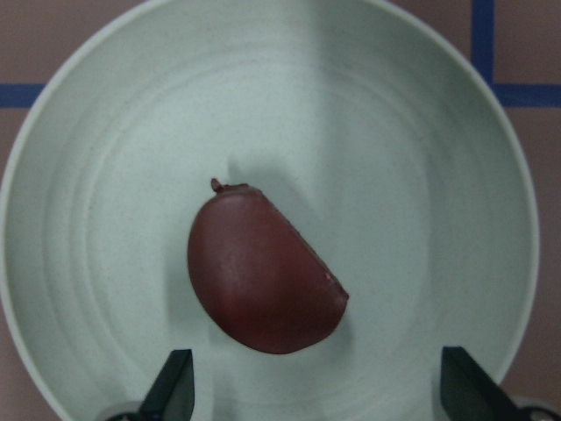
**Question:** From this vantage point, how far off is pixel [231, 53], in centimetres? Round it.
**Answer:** approximately 16 cm

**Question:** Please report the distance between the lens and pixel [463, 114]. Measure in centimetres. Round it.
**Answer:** approximately 15 cm

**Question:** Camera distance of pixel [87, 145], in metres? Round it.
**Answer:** approximately 0.16 m

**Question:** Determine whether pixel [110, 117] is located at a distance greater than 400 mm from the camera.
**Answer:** no

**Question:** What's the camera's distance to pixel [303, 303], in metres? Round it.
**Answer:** approximately 0.14 m

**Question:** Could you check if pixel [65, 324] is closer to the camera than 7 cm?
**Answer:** no

